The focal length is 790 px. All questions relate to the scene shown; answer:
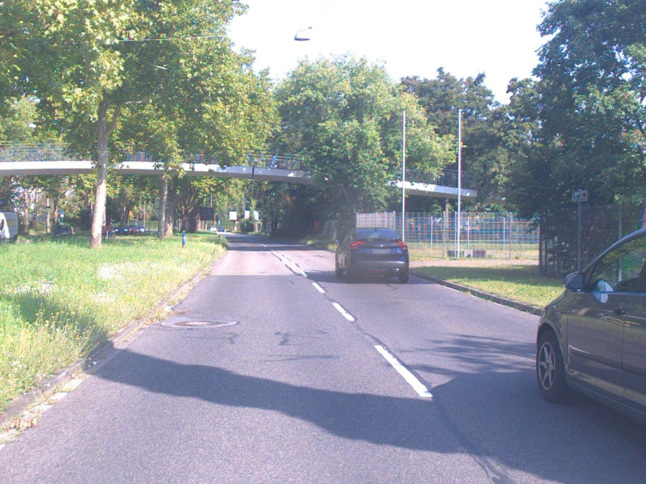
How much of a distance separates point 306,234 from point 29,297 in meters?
69.2

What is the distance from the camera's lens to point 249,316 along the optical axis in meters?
13.4

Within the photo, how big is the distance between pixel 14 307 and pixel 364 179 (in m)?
41.8

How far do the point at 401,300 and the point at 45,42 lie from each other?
1308cm

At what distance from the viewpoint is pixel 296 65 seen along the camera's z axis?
5240 centimetres

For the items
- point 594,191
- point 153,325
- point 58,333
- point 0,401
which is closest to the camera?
point 0,401

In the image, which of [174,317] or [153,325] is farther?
[174,317]

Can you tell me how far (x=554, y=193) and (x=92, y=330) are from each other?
56.5 feet

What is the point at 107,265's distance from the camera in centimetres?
1929

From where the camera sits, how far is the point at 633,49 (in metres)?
18.7

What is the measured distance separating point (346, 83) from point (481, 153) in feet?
56.9

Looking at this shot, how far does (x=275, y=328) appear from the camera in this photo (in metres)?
12.0

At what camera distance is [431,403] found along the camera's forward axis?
7045mm

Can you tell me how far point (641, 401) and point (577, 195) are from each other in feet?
58.5

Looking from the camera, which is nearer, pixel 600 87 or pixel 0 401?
pixel 0 401

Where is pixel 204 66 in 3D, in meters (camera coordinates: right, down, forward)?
(-4.60, -6.54, 30.53)

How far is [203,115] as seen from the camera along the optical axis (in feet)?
128

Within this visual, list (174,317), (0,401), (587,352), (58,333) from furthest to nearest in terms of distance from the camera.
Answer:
(174,317) > (58,333) > (587,352) > (0,401)

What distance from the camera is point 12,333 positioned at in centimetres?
770

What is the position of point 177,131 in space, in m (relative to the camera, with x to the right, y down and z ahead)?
(-8.03, -5.81, 43.10)

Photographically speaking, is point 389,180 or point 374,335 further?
point 389,180

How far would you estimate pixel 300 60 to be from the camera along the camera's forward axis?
52.5m

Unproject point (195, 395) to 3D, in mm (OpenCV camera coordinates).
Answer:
(-1161, 1328, 7173)
